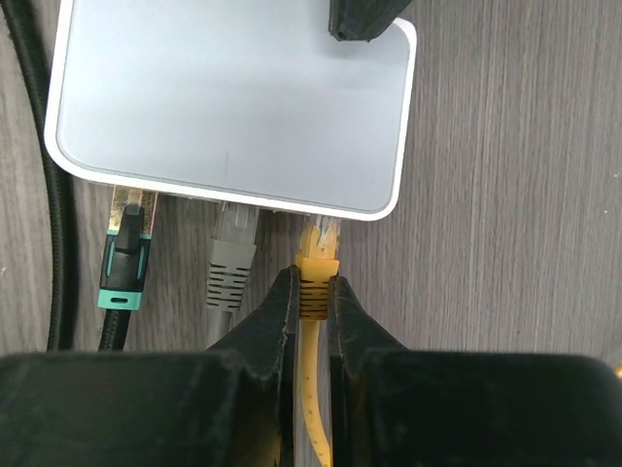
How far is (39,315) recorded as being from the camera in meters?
0.133

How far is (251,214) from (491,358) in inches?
4.18

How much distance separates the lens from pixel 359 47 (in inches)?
5.13

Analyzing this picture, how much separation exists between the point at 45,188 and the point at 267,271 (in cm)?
7.7

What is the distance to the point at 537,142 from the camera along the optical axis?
0.205 metres

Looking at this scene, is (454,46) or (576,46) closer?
(454,46)

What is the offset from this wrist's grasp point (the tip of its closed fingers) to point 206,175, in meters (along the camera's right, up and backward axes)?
(-0.031, 0.034, 0.030)

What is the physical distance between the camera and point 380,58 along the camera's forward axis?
133 millimetres

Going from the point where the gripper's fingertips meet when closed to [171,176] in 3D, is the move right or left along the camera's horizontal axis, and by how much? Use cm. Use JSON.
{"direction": "left", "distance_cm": 4.0}

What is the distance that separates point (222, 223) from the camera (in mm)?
132

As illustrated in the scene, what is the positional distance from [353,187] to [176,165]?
0.176 feet

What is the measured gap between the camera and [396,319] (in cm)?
18.7

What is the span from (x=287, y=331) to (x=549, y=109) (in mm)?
188

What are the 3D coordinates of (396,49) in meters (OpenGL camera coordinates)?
(0.027, 0.059, -0.134)

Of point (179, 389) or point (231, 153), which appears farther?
point (231, 153)

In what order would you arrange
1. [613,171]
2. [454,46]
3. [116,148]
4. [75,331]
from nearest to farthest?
[116,148]
[75,331]
[454,46]
[613,171]

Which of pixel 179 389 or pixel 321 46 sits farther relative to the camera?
pixel 321 46

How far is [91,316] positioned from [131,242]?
3.7cm

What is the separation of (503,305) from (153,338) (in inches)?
6.56

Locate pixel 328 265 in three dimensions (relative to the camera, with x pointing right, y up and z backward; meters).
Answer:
(0.006, -0.011, -0.141)

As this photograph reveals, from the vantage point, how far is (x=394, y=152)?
138 mm

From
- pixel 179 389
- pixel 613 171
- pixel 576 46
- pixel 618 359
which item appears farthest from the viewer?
pixel 618 359

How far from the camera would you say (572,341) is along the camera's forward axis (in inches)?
9.36

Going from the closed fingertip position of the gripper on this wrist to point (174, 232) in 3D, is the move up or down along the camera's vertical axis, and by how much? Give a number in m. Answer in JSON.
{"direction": "up", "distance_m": 0.018}

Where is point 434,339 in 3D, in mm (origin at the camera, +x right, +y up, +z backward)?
(59, -50, -197)

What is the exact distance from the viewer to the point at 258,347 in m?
0.082

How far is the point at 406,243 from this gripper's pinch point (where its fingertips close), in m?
0.054
